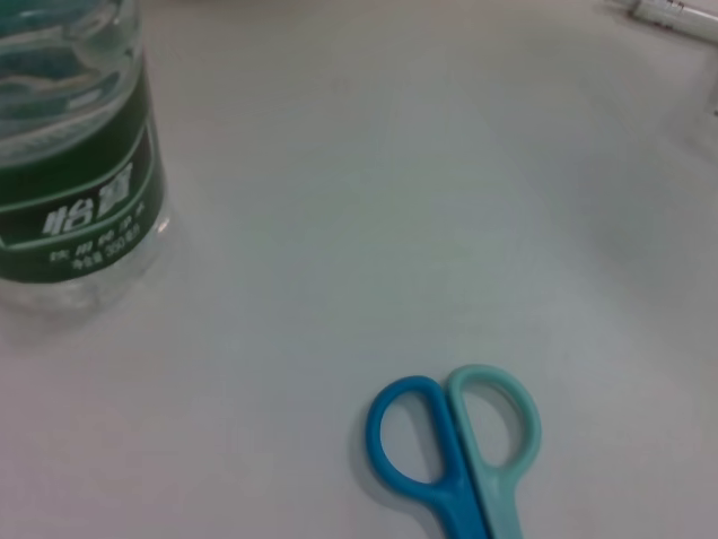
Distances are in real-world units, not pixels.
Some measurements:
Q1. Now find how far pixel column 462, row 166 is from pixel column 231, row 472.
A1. approx 13.1 centimetres

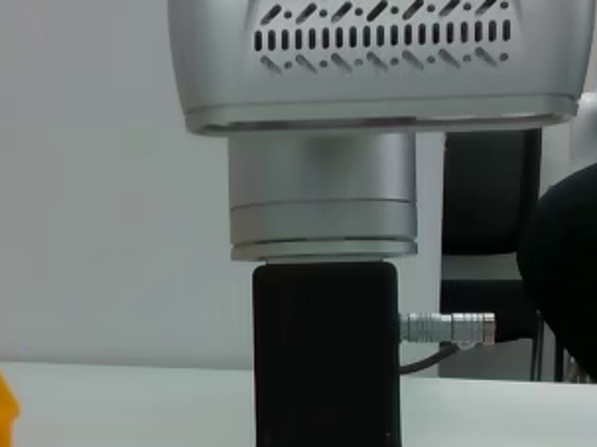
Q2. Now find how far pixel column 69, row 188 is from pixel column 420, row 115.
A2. approx 59.2 centimetres

